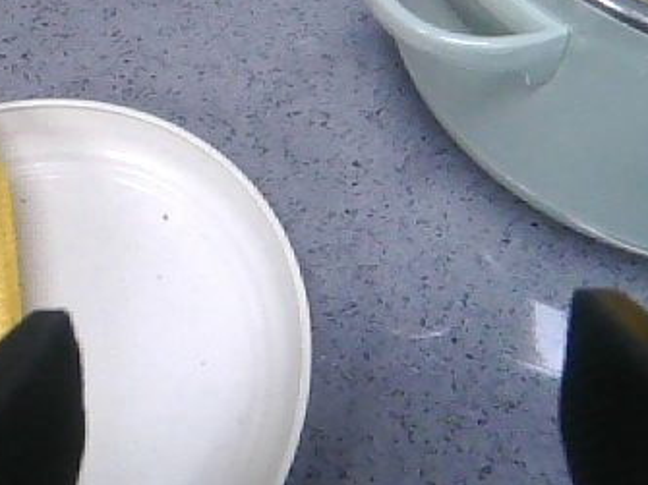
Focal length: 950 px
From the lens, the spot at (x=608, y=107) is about 11 inches away.
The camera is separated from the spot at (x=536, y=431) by 13 inches.
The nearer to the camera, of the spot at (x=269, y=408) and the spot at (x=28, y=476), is the spot at (x=28, y=476).
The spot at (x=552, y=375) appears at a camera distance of 14 inches.
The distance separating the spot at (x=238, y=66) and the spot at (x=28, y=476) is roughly 12 inches.
